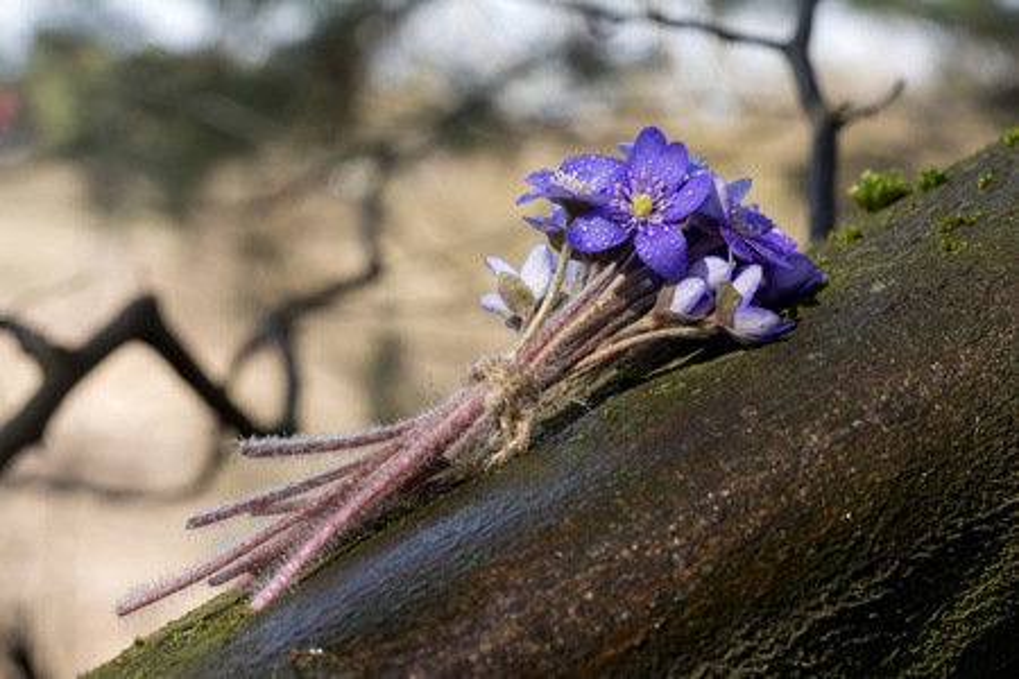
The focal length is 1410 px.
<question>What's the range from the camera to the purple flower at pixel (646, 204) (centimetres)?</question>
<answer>23.5cm</answer>
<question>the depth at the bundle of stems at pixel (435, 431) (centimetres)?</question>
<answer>23.0cm</answer>
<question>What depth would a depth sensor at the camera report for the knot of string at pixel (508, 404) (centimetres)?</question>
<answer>23.0cm</answer>
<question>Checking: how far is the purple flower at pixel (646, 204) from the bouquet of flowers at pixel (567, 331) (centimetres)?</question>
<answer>2.5cm</answer>
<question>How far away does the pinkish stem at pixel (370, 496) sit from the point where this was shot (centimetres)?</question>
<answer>22.7cm</answer>
